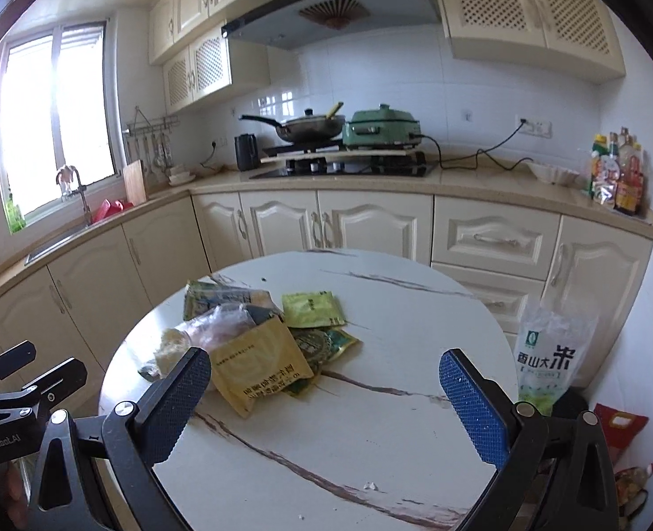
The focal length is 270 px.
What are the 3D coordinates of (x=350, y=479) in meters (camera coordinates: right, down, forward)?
(0.021, 0.175, 0.174)

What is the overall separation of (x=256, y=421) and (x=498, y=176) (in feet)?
3.446

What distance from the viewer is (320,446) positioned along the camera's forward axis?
0.207 metres

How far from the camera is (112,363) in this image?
301 millimetres

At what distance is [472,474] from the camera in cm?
15.4

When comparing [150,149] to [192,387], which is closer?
[192,387]

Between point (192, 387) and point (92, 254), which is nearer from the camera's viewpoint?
point (192, 387)

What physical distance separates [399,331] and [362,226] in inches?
24.19

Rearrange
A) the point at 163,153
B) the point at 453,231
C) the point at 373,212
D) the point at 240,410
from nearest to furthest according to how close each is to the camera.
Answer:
the point at 240,410 → the point at 453,231 → the point at 373,212 → the point at 163,153

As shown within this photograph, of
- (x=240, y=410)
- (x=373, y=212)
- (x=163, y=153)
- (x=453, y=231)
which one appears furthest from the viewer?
(x=163, y=153)

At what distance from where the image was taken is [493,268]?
29.07 inches

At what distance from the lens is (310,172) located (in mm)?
1042

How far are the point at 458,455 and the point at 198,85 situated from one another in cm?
190.7

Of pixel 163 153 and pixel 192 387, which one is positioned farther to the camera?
pixel 163 153

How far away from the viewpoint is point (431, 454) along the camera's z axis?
18.3cm

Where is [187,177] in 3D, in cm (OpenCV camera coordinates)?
(-92.2, -58.8, 159.5)

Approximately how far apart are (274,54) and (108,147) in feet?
4.097

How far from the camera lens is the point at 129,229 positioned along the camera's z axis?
1032 millimetres

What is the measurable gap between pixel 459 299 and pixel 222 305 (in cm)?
33.2

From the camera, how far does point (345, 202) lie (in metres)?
0.898

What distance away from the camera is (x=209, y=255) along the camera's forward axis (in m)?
1.452

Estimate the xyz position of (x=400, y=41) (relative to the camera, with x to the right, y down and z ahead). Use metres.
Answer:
(0.365, -1.091, 0.965)

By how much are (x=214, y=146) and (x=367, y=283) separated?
1.890 meters
